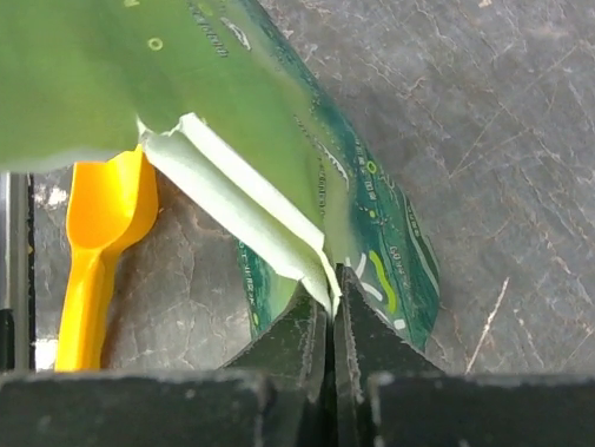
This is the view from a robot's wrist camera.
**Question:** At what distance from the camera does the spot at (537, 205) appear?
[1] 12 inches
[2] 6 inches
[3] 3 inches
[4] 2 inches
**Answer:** [1]

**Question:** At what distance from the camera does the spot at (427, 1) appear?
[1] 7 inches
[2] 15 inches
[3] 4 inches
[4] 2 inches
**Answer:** [2]

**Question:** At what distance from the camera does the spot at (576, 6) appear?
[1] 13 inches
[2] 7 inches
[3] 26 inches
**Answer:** [1]

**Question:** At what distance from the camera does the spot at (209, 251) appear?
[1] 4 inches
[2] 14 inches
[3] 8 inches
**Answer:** [2]

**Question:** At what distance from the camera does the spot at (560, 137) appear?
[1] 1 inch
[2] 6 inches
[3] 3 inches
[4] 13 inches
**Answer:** [4]

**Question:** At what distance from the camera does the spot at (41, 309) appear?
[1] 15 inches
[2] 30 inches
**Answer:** [1]

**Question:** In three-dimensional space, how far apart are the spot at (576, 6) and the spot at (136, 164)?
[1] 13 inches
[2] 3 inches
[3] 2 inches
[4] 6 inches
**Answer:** [1]

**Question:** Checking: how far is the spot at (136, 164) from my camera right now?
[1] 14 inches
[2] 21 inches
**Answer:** [1]

